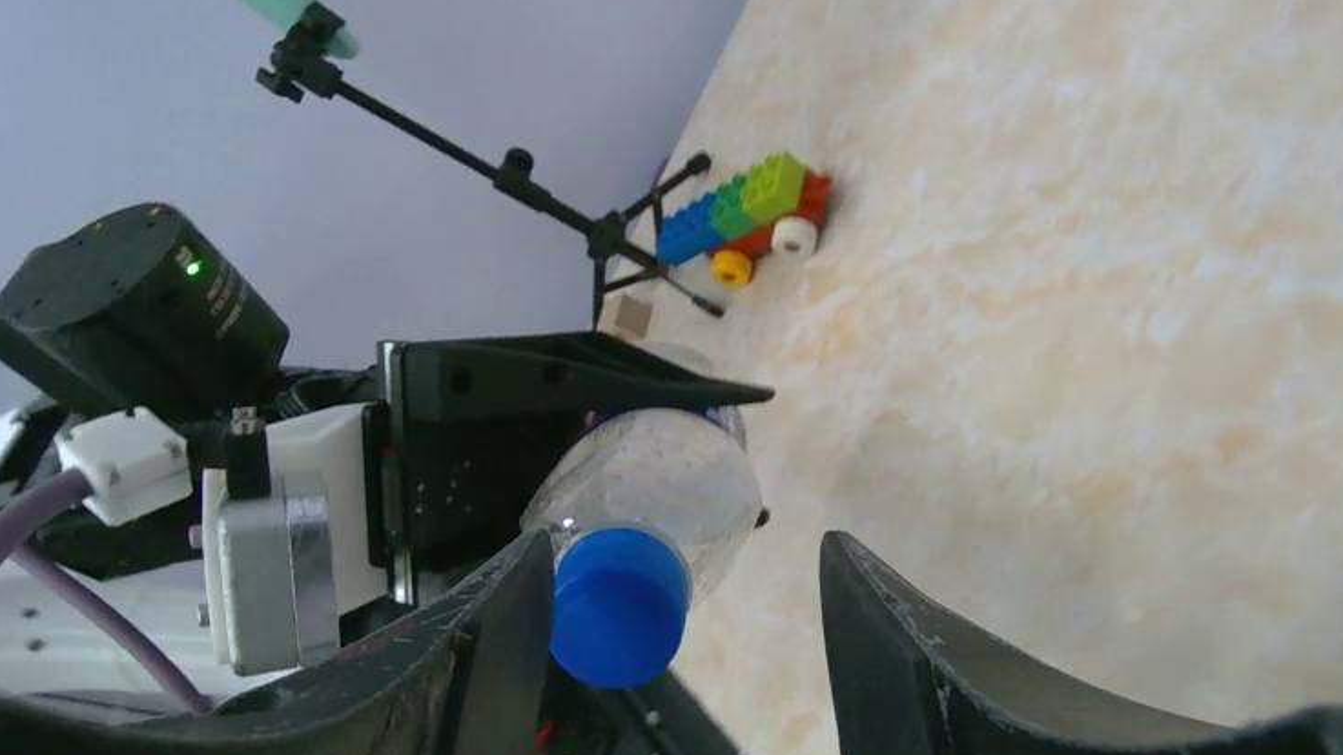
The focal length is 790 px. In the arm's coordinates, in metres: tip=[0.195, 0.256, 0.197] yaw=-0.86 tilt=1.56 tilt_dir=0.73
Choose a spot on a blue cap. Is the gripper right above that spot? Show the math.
Blue cap: at (620, 575)
Going straight down, the gripper lands at: (1161, 743)
Error right in the picture ≈ -0.022 m
Error up in the picture ≈ 0.002 m
Picture right, in the arm's axes = (cos(yaw), sin(yaw)) = (cos(-0.86), sin(-0.86)) = (0.652, -0.758)
Picture up, in the arm's axes = (-sin(yaw), cos(yaw)) = (0.758, 0.652)
Move = error right · picture right + error up · picture up = -0.022 · (0.652, -0.758) + 0.002 · (0.758, 0.652) = (-0.013, 0.018) m
Target = tip + move = (0.195, 0.256) + (-0.013, 0.018) = (0.182, 0.274) m
Distance to move = √((-0.013)² + 0.018²) = 0.022 m
Lined up (within 0.02 m)? 0.022 ≥ 0.02, so no
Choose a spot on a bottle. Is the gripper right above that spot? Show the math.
Bottle: at (647, 502)
Going straight down, the gripper lands at: (1161, 743)
Error right in the picture ≈ -0.043 m
Error up in the picture ≈ 0.040 m
Picture right, in the arm's axes = (cos(yaw), sin(yaw)) = (cos(-0.86), sin(-0.86)) = (0.652, -0.758)
Picture up, in the arm's axes = (-sin(yaw), cos(yaw)) = (0.758, 0.652)
Move = error right · picture right + error up · picture up = -0.043 · (0.652, -0.758) + 0.040 · (0.758, 0.652) = (0.002, 0.059) m
Target = tip + move = (0.195, 0.256) + (0.002, 0.059) = (0.197, 0.315) m
Distance to move = √(0.002² + 0.059²) = 0.059 m
Lined up (within 0.02 m)? 0.059 ≥ 0.02, so no
